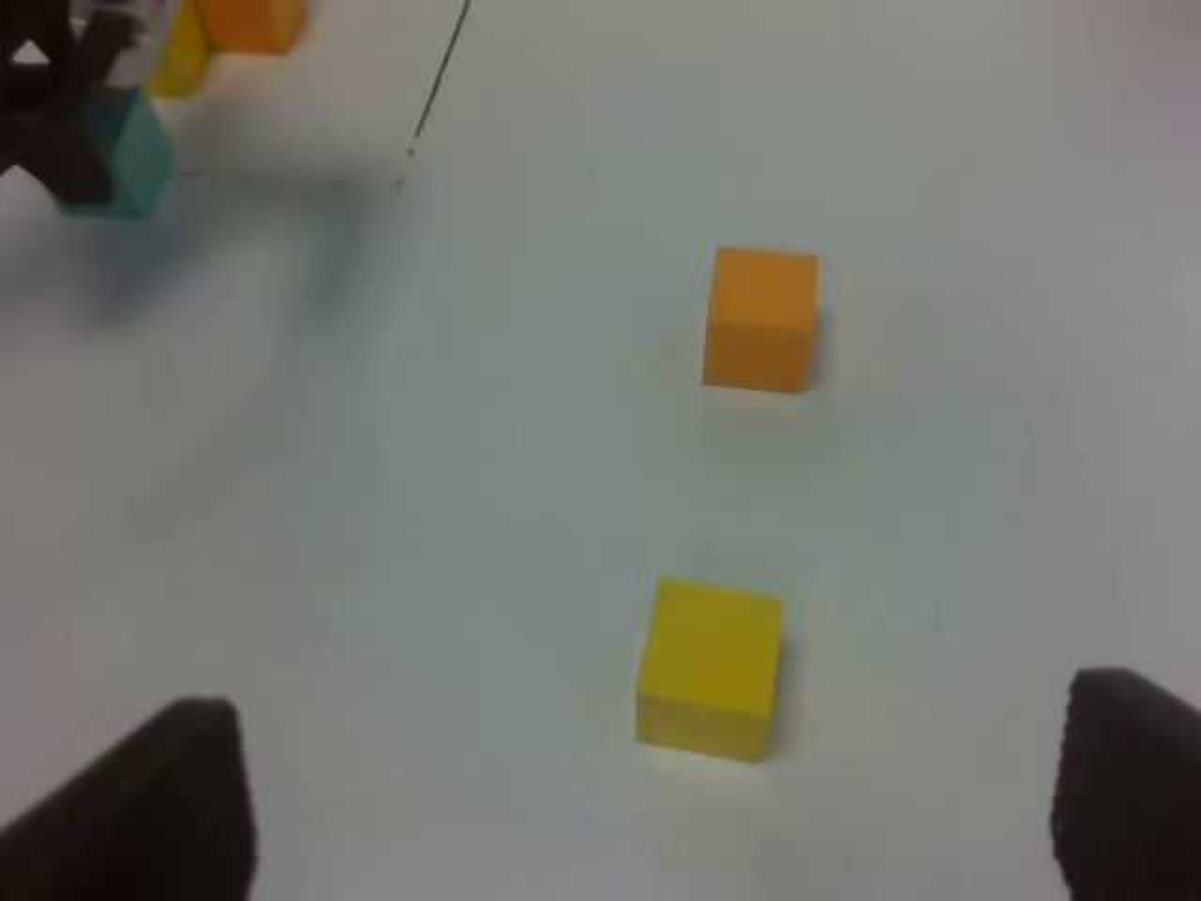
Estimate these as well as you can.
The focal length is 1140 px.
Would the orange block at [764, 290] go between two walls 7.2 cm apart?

Yes.

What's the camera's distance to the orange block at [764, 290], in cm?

44.7 cm.

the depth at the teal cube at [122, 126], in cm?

43.5 cm.

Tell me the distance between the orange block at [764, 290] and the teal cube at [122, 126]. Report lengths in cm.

25.1 cm.

